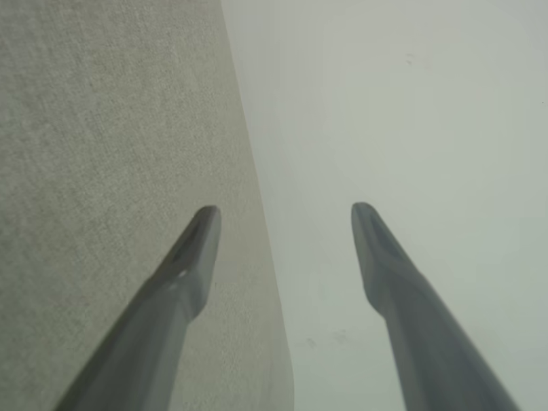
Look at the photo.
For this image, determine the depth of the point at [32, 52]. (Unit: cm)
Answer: The point at [32, 52] sits about 13.1cm away.
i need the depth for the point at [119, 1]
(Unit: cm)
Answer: Roughly 17.8cm from the viewpoint.
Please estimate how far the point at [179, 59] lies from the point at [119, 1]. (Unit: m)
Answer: I'd say 0.063m.
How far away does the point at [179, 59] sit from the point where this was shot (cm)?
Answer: The depth is 23.8cm.
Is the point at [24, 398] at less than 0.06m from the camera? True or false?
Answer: False
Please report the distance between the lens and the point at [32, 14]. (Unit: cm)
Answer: Estimated at 13.1cm.
